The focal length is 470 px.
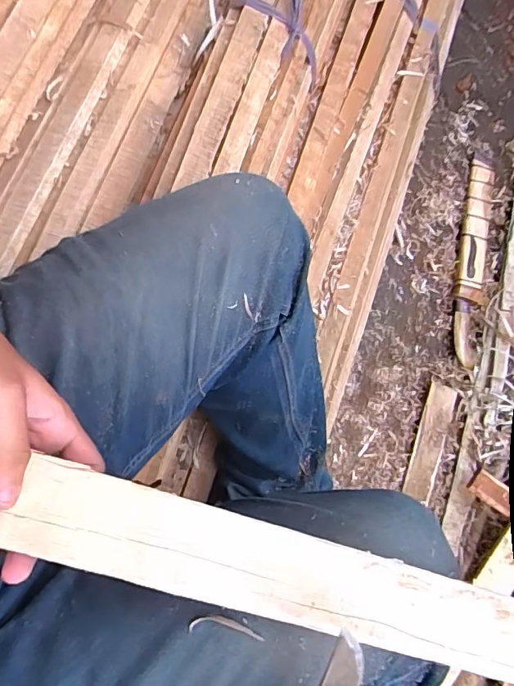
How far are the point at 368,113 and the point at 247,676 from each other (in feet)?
2.386

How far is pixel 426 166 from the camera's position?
101.1cm

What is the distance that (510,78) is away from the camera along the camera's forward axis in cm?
107.7

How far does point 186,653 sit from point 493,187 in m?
1.104

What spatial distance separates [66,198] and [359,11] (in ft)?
1.752

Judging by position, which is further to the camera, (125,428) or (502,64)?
(502,64)

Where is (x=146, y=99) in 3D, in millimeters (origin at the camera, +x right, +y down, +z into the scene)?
(-140, -309, 601)

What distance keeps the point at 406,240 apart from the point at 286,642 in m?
0.854

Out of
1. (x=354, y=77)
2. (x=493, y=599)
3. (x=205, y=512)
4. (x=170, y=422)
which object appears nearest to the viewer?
(x=205, y=512)

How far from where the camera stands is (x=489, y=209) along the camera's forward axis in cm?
105.3

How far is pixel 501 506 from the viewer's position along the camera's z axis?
82.4 centimetres

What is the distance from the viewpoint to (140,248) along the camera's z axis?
376 mm

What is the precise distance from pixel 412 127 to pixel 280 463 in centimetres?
64.6

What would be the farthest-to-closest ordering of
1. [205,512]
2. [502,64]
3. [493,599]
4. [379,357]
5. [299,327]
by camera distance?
[502,64] > [379,357] > [299,327] > [493,599] > [205,512]

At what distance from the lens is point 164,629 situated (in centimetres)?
27.4

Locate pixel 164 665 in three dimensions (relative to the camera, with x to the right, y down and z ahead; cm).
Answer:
(-5.2, 18.0, 26.6)

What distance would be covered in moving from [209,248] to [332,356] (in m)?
0.410

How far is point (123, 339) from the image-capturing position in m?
0.365

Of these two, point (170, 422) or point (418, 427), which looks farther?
point (418, 427)

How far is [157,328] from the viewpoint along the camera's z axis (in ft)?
1.228

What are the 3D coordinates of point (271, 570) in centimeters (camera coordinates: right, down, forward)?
(0.8, 12.6, 26.3)

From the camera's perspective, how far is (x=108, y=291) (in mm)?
363

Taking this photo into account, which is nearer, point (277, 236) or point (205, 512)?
point (205, 512)
